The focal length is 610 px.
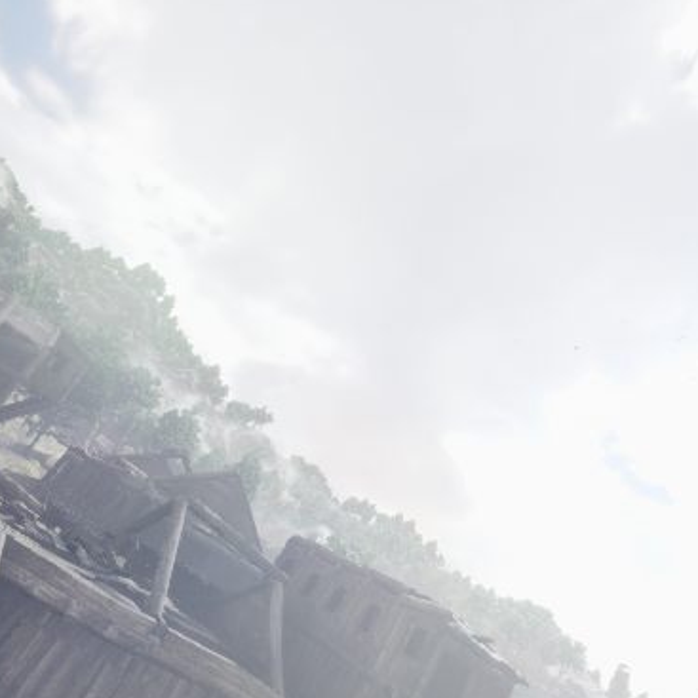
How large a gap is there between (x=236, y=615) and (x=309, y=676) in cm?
343

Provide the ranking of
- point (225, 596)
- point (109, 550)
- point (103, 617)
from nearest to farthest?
point (103, 617) < point (109, 550) < point (225, 596)

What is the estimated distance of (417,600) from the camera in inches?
863

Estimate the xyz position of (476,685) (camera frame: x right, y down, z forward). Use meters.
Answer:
(5.57, 14.21, 25.95)

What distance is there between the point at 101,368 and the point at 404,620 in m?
37.4

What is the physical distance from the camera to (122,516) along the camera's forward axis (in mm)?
33742

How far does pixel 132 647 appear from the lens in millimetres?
16595

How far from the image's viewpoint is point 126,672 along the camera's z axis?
16538 millimetres

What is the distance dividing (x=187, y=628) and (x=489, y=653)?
1089 centimetres

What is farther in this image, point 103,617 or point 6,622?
point 103,617

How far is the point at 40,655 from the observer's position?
15645 millimetres

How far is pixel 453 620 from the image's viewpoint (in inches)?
953

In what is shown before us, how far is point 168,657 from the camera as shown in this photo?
17.0 metres

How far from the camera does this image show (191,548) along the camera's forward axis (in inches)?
1417

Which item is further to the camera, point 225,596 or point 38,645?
point 225,596

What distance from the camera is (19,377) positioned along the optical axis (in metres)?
30.1

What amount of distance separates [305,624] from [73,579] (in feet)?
36.7

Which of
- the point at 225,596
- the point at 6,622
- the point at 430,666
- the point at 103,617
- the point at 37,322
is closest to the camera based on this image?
the point at 6,622

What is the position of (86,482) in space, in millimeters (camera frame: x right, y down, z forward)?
(-16687, 8567, 41879)

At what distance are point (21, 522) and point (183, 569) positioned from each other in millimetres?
7179

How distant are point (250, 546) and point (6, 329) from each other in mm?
23509

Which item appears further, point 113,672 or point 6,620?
point 113,672

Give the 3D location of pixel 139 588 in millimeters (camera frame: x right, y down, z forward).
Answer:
(-6692, 7838, 21161)
